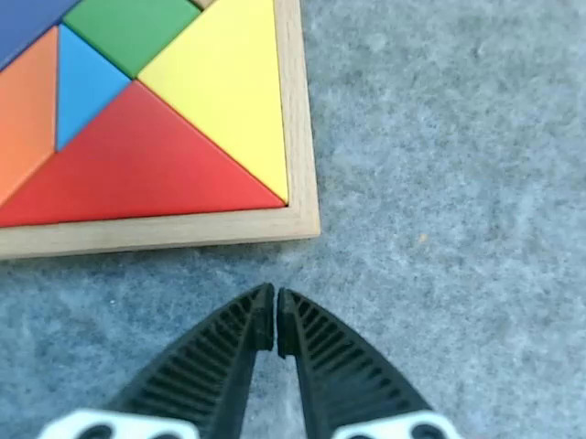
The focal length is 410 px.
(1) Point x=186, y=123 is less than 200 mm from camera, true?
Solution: Yes.
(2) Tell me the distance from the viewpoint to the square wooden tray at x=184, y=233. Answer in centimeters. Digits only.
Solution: 13.4
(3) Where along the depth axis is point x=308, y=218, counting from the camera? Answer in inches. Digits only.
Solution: 5.4
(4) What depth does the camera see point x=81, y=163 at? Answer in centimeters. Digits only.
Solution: 13.6
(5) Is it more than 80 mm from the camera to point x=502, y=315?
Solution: Yes.
